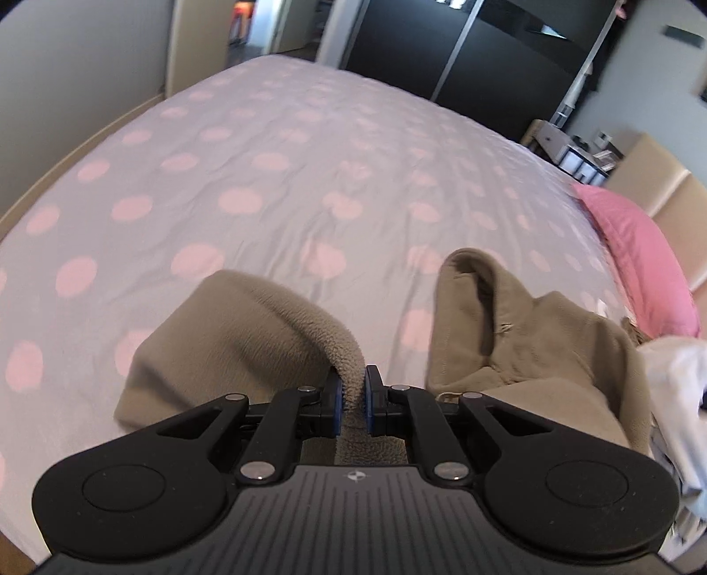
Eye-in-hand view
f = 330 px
Q: depth from camera for the surface at (x=392, y=469)
Report lengths in m. No need to be exact. Answer in JSON.
A: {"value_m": 0.06}
Q: depth from camera for the bed seen at (x=274, y=168)
Report lengths in m. No need to be exact. Answer in JSON.
A: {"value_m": 0.58}
Q: depth from camera for the surface at (x=368, y=293)
Report lengths in m. No need to be exact. Answer in JSON.
A: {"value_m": 0.46}
